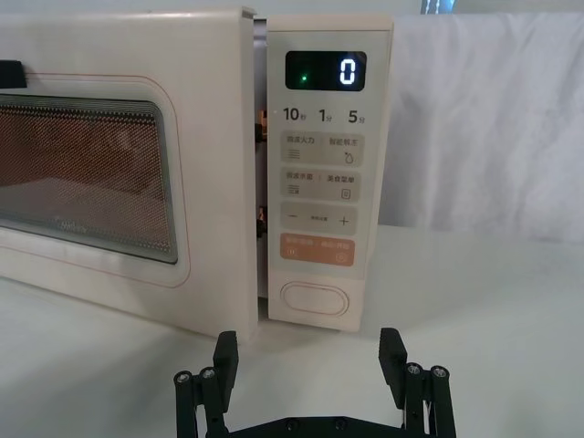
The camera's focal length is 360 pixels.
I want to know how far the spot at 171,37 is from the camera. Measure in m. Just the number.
0.204
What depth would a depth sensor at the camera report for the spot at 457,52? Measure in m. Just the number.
0.531
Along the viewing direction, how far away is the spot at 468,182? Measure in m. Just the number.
0.587
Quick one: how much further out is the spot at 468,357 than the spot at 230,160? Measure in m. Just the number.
0.074
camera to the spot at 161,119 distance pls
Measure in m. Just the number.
0.231
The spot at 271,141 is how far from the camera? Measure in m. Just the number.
0.259
